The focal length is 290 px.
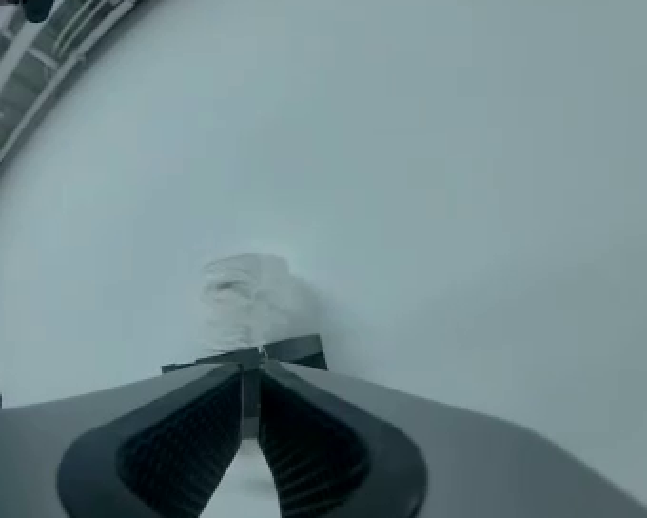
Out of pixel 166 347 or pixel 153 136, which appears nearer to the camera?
pixel 166 347

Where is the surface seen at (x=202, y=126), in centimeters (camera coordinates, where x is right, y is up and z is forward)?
(-23.3, 26.4, 49.6)

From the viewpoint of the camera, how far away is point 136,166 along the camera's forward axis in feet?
1.774

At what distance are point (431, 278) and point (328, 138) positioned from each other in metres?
0.240

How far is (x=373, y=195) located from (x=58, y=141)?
1.238 metres

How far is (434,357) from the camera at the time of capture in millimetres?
311

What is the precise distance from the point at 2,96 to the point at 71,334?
174.4 cm

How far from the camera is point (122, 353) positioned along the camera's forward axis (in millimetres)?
430

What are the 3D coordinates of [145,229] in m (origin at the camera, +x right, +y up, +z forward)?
(-0.340, 0.051, 0.481)

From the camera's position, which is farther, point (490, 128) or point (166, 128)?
point (166, 128)

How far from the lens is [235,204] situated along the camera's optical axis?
42.9 centimetres

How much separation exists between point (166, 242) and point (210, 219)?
0.334 ft

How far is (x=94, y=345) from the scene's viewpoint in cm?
45.8

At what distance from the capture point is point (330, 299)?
0.357 meters

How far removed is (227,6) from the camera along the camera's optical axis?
591mm

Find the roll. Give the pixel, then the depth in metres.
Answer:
[254, 290], 0.285 metres

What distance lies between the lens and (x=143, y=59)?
2.204ft

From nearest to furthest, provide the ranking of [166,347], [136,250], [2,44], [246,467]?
[246,467]
[166,347]
[136,250]
[2,44]
